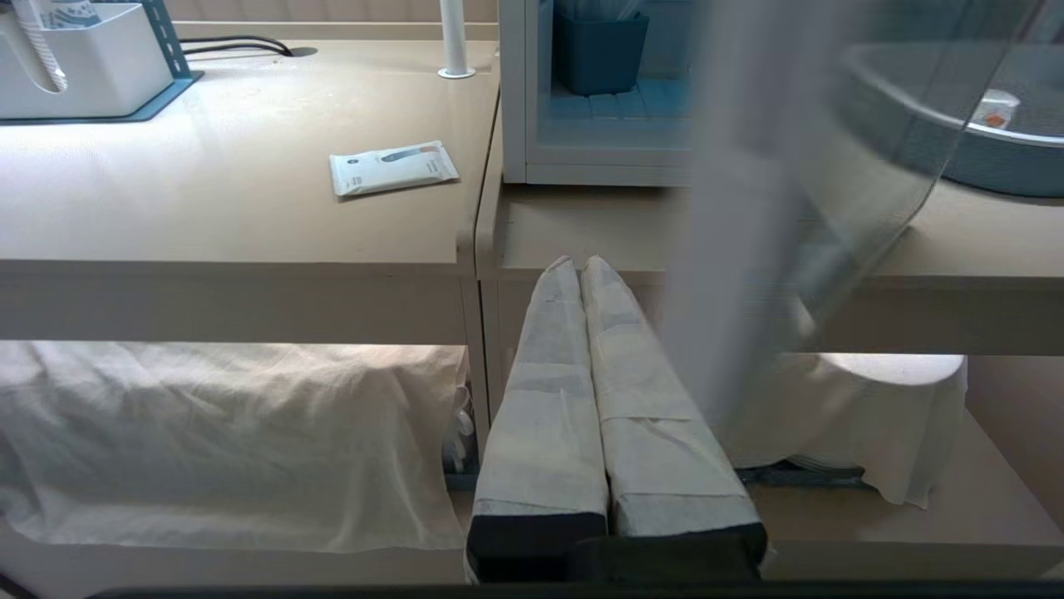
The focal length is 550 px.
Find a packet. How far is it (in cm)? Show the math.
Position in the image: (375, 171)
Edge pixels: (333, 176), (450, 160)
Apparent size = √((450 − 333)² + (176 − 160)²) = 118 px
Actual size ≈ 12.0 cm
Distance from the camera = focal length × actual size ÷ apparent size = 550 × 12.0 ÷ 118 = 55.9 cm
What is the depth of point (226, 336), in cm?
50.6
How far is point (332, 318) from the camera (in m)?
0.49
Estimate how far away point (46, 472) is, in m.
0.80
